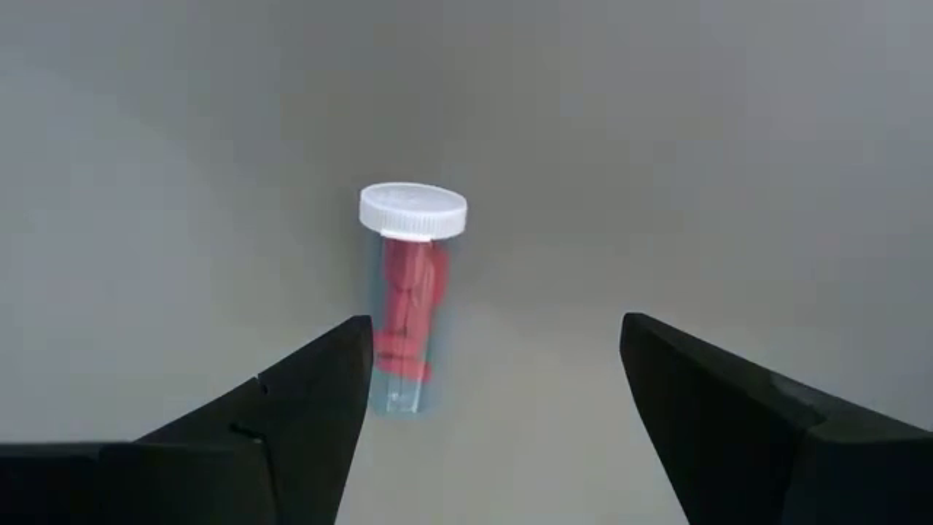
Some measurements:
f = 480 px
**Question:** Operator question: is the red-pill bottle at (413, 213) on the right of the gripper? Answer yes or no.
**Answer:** No.

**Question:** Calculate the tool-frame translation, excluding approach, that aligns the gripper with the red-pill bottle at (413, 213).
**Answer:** The gripper should go 2.2 centimetres to the left and 2.7 centimetres up.

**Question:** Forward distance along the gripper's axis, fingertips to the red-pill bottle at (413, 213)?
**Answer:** Around 1.4 centimetres to go.

